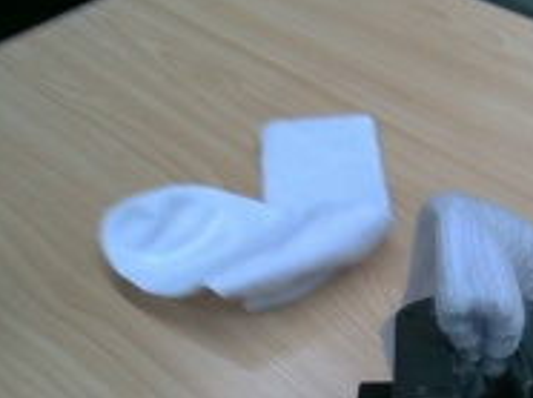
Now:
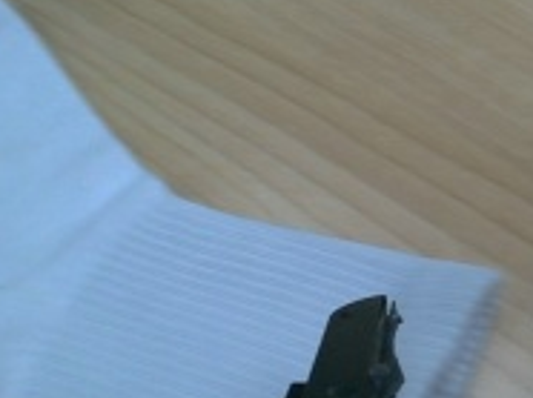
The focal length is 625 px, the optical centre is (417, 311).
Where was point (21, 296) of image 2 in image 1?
out of view
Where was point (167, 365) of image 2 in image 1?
out of view
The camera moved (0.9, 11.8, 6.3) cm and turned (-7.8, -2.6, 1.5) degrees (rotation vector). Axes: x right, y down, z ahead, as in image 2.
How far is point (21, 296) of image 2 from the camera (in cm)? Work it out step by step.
Match in image 1: out of view, so can't triangulate
Depth by eye ~ 16.9 cm
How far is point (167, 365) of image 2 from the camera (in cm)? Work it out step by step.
Match in image 1: out of view, so can't triangulate
Depth by eye ~ 15.6 cm
